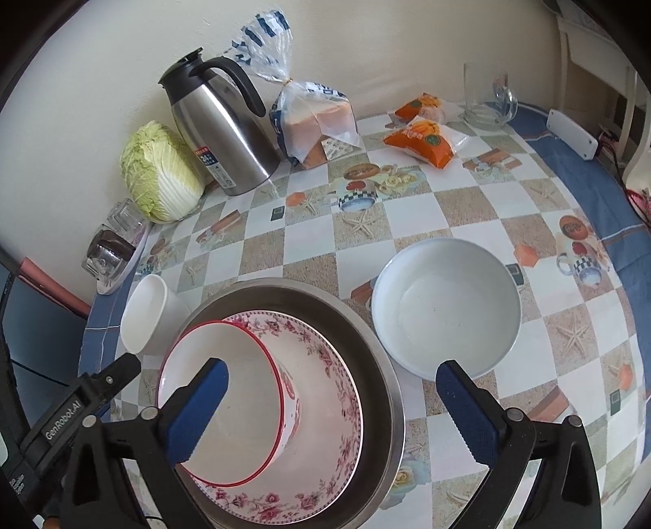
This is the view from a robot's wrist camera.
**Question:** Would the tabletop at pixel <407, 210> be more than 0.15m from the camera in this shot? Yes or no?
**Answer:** yes

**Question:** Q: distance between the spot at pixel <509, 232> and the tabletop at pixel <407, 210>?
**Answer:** 0.127m

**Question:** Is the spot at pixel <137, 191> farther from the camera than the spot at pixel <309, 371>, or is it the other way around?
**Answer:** the spot at pixel <137, 191>

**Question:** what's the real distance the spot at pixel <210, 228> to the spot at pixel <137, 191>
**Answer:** 0.175m

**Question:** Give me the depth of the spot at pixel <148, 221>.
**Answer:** 0.495m

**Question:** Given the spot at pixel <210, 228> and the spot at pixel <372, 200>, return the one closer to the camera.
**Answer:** the spot at pixel <372, 200>

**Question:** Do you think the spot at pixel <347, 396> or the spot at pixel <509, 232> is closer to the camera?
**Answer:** the spot at pixel <347, 396>

